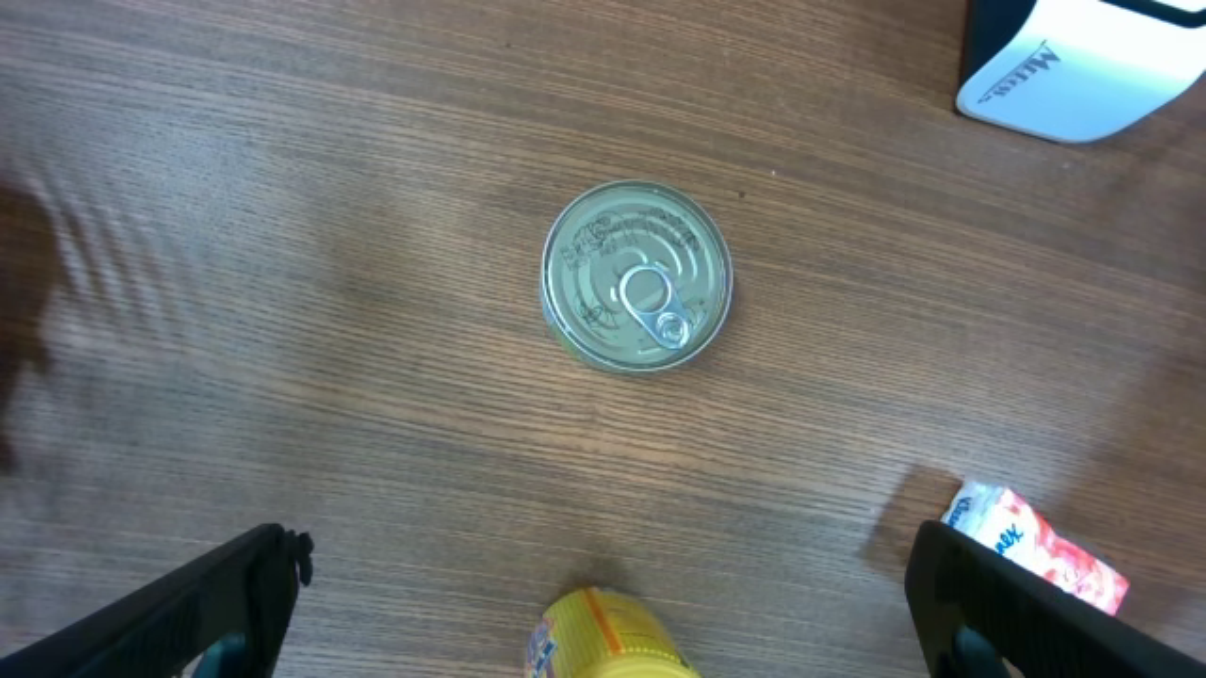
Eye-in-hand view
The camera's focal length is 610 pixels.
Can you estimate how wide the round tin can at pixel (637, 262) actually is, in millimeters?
74
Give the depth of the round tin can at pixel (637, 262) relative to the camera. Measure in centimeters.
23.9
